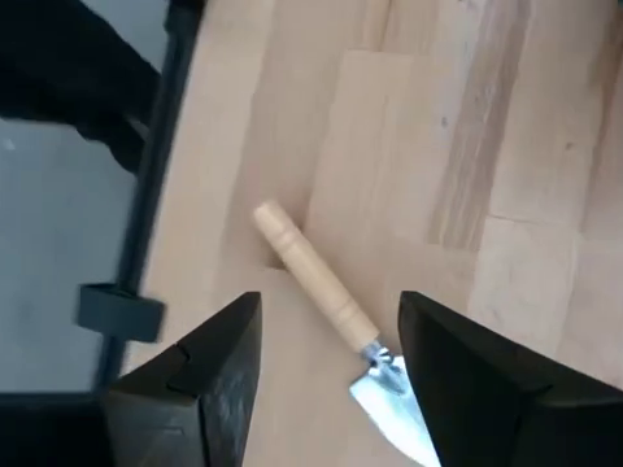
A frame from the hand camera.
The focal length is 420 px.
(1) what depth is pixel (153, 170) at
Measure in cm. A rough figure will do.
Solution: Around 26cm
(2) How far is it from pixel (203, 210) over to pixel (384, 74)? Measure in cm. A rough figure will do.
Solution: Around 13cm
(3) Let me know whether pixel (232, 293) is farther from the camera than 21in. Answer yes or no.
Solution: No
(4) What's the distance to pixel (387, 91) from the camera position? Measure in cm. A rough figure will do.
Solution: Around 24cm
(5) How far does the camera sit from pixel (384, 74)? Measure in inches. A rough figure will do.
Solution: Around 9in
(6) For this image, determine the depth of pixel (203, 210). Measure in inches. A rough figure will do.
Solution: Around 10in
